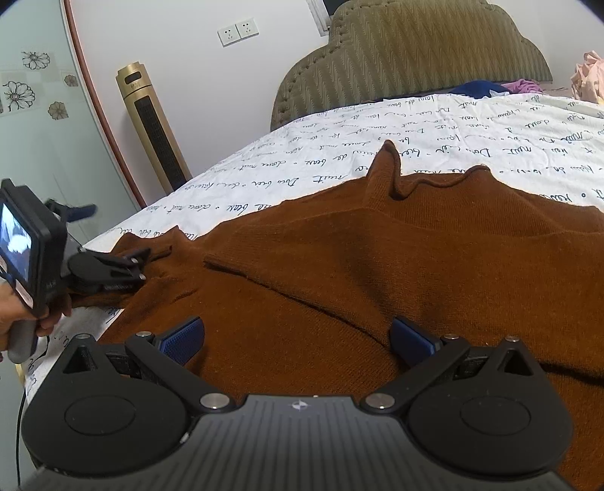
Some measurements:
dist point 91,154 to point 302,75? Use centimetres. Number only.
101.8
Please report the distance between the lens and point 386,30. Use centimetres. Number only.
100.0
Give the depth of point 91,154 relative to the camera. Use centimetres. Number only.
95.1
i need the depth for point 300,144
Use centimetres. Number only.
51.9
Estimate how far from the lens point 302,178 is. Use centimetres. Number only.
38.2
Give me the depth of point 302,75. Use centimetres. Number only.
108.8
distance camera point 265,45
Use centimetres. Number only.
103.3
